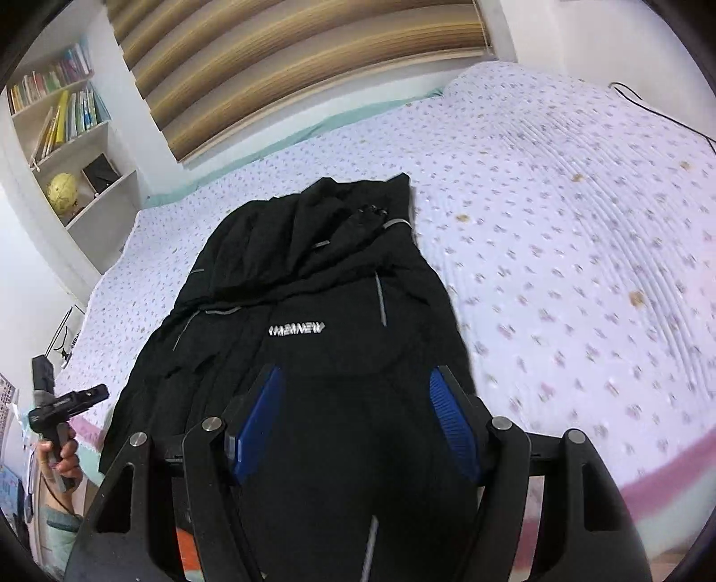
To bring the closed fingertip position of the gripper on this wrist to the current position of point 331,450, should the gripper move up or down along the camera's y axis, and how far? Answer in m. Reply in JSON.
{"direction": "down", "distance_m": 0.093}

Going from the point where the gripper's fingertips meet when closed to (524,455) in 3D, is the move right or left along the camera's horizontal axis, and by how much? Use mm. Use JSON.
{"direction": "right", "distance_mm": 46}

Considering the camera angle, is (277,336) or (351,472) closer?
(351,472)

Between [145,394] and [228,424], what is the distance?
0.395 metres

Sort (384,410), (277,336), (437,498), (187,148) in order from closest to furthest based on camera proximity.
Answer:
(437,498) < (384,410) < (277,336) < (187,148)

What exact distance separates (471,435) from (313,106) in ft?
3.722

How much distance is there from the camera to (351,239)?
0.369 meters

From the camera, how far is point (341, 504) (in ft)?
0.575

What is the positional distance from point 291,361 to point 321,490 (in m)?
0.149

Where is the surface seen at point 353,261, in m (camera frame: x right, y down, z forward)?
(-0.003, -0.049, 0.354)

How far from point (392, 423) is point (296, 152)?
0.935 meters

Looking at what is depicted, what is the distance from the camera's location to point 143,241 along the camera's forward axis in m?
0.941

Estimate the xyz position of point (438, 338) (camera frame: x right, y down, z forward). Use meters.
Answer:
(0.079, 0.037, 0.255)

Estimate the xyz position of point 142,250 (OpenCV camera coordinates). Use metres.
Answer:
(-0.903, -0.210, 0.898)

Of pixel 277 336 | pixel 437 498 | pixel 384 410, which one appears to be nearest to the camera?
pixel 437 498

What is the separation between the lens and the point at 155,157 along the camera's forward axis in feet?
3.167

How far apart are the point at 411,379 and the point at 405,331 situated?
0.056 meters

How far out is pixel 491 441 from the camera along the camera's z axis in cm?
6.7

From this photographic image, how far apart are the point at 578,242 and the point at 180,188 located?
1.523 m

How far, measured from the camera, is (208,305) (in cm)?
42.4

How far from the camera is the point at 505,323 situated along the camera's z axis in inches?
9.48

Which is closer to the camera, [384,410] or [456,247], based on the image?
[384,410]

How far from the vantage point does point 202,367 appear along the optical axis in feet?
1.084

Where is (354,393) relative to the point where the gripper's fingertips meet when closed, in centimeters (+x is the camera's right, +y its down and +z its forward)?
(-0.3, 5.1, 11.9)

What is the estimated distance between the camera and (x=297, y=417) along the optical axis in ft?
0.804

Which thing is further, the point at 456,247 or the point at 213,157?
the point at 213,157

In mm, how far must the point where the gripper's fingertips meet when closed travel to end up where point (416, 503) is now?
128
